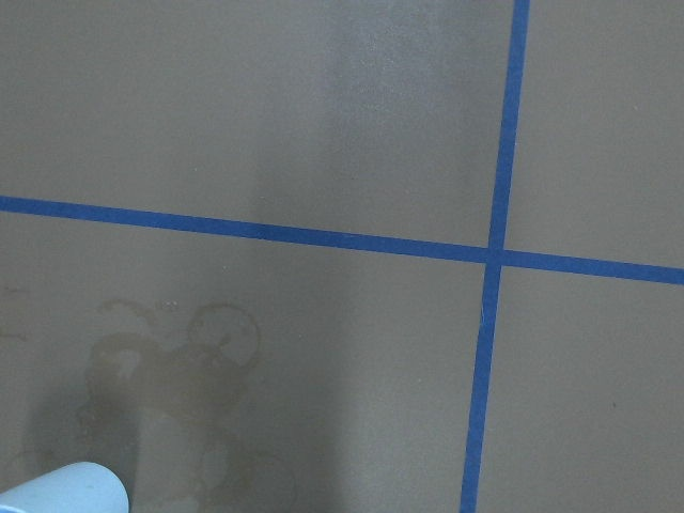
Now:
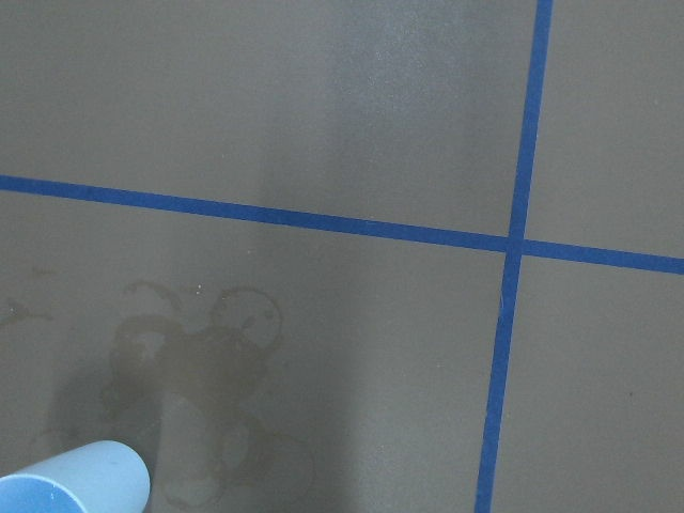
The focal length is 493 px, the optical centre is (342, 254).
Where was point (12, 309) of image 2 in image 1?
out of view
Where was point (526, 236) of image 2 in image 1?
[506, 247]
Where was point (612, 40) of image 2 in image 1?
[591, 45]
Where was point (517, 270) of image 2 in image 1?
[498, 281]
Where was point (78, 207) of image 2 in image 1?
[50, 224]
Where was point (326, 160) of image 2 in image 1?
[302, 172]
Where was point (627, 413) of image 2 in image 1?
[611, 424]
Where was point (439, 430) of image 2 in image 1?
[422, 444]
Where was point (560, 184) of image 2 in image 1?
[540, 193]
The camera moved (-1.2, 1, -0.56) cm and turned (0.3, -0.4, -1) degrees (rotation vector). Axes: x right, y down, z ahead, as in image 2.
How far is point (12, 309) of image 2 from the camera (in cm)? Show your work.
In image 1: out of view, so can't triangulate
Estimated depth ≈ 32.9 cm
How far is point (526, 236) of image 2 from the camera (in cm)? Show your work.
In image 1: (506, 247)
Lens distortion: small
Without the rotation = (506, 247) rotated by (-0.3, 0.4, 1) degrees = (510, 252)
Parallax in x = 510 - 526 = -16 px
Pixels from centre = 510 - 342 = 168 px
Depth = (focal length · move right - pixels from centre · move ahead) / parallax = (493 · (-1.2) - 168 · (-0.56)) / (-16) = (-591.6 - (-94.08)) / (-16) = -497.52 / (-16) = 31.1 cm
